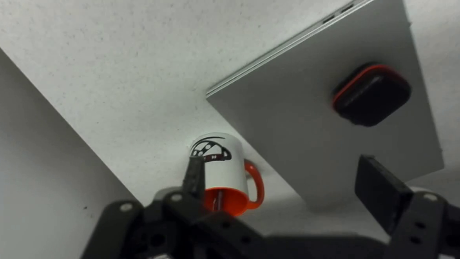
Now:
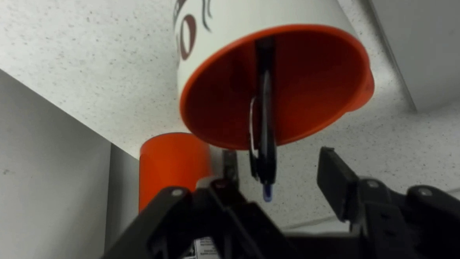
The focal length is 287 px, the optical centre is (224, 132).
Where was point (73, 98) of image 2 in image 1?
[134, 183]
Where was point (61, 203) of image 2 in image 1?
hidden
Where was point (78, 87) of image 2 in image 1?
[138, 179]
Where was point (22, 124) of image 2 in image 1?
[101, 191]
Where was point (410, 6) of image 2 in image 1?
[287, 166]
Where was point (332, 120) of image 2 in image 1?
[241, 212]
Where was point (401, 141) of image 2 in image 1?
[304, 226]
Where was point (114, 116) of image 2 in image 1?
[150, 193]
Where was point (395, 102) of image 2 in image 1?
[301, 203]
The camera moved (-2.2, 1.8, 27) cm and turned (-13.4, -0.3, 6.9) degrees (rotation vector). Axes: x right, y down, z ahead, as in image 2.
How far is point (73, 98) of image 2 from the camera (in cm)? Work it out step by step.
Same point in image 1: (134, 183)
Lens distortion: small
Without the rotation = (134, 183) rotated by (13.4, 0.3, -6.9) degrees = (140, 126)
Parallax in x = 140 − 73 = 67 px
Pixels from centre = 140 − 224 = -84 px
Depth = (focal length × move right − pixels from centre × move ahead) / parallax = (287 × (-2.2) − (-84) × 27) / 67 = (-631.4 − (-2268)) / 67 = 1636.6 / 67 = 24.4 cm
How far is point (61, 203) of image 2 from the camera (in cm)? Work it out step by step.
Same point in image 1: hidden, so can't triangulate
Depth by eye ≈ 31.6 cm
